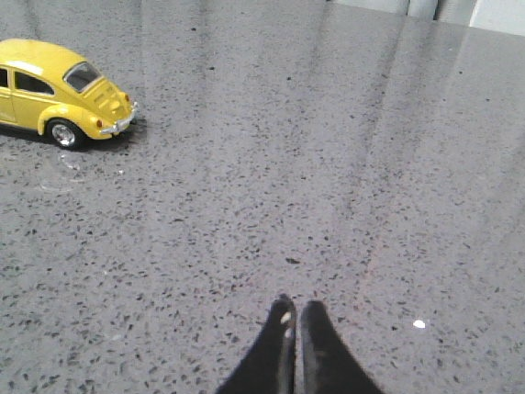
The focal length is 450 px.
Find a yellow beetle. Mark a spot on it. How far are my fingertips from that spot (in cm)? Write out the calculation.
Where the fingertips would meet: at (299, 333), depth ≈ 11.7 cm
Yellow beetle: at (56, 95), depth ≈ 23.9 cm
Forward = object depth - fingertip depth = 23.9 - 11.7 = 12.2 cm
Right of the fingertips ≈ -12.8 cm
Down from the fingertips ≈ -9.3 cm
Straight-line distance = sqrt(forward^2 + right^2 + down^2) = sqrt(12.2^2 + (-12.8)^2 + (-9.3)^2) = 20.0 cm
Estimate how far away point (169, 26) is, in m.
0.434
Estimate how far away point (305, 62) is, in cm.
41.8
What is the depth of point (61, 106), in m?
0.241
